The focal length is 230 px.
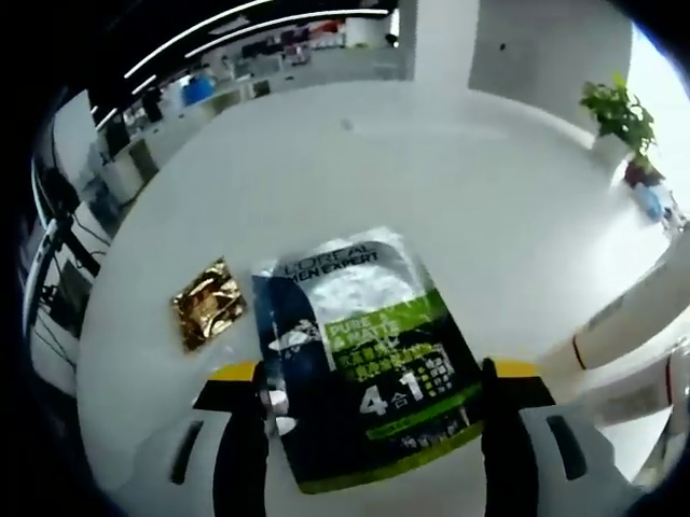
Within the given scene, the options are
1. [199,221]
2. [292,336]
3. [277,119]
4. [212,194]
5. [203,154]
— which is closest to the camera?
[292,336]

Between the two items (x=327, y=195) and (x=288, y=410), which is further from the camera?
(x=327, y=195)

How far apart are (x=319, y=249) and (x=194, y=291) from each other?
11.0 centimetres

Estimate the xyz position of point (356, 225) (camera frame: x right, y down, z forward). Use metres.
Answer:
(-0.008, -0.031, 0.180)

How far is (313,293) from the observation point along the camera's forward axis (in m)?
0.141

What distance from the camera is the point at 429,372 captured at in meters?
0.110

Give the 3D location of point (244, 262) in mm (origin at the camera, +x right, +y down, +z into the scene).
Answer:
(-97, -2, 162)

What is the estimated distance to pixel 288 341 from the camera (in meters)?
0.122

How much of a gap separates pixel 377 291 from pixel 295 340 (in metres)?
0.058

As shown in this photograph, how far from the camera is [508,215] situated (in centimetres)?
18.9

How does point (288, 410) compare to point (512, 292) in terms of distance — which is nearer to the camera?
point (288, 410)

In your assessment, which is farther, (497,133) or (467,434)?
(497,133)

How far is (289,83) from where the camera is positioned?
1384mm

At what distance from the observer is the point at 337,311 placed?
13.3 centimetres

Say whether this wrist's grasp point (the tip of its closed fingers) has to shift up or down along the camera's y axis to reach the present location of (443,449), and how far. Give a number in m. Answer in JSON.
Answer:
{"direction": "down", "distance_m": 0.044}

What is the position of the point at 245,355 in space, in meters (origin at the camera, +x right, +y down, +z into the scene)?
(-0.075, 0.056, 0.119)

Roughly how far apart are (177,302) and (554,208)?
404 millimetres

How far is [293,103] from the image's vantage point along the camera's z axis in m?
0.460

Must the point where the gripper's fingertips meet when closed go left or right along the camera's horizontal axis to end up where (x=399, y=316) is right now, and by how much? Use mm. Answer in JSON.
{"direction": "right", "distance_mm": 22}

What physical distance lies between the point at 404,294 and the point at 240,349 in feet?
0.362

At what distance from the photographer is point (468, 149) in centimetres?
27.3

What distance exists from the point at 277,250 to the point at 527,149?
44.3 cm

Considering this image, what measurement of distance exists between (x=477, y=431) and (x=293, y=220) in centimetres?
20.2

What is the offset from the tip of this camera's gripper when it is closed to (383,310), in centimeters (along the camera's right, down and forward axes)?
(1.2, -2.4, 0.9)

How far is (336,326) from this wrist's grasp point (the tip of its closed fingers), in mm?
21

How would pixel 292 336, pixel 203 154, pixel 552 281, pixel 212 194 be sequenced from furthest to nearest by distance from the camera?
1. pixel 203 154
2. pixel 212 194
3. pixel 552 281
4. pixel 292 336

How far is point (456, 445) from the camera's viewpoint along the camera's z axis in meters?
0.084
